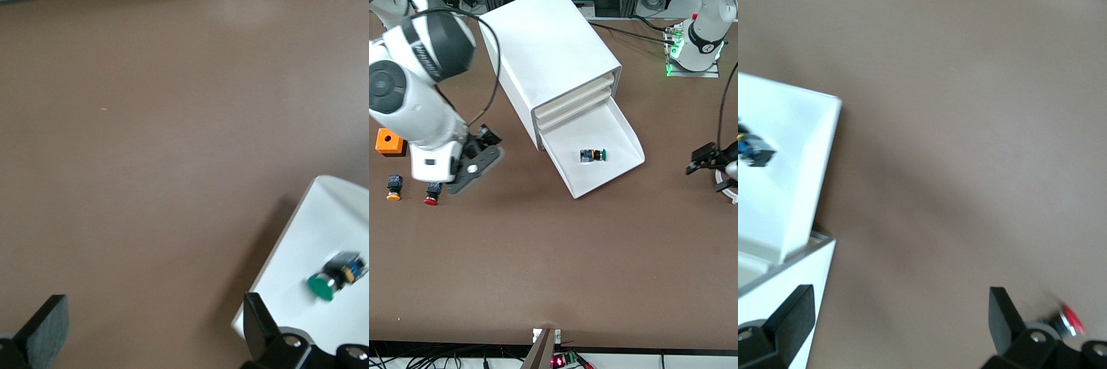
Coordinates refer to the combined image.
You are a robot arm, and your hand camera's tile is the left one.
Query: In this picture, how far from the camera is the spot at column 331, row 135? Use centimeters.
Result: 58.6cm
Query: Camera-to-button @ column 336, row 279 range? Use centimeters.
Result: 46.2cm
Query: Looking at this photo, what's the depth of the spot at column 305, row 154? Use centimeters.
Result: 55.9cm
